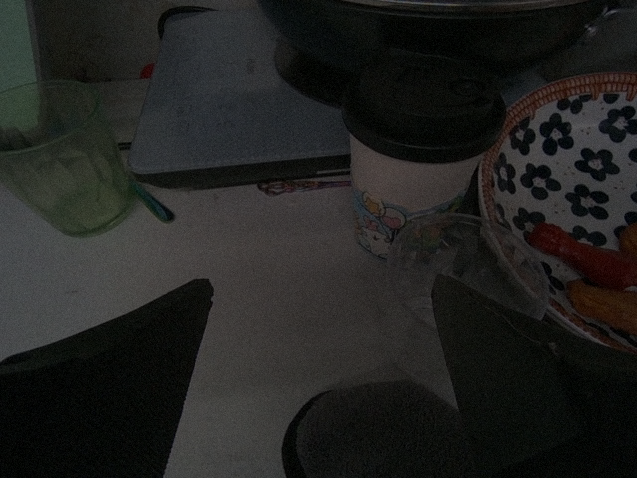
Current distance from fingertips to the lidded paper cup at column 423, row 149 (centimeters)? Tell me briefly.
Something like 9.3 cm.

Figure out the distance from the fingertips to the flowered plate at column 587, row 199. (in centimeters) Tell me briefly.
22.9 cm.

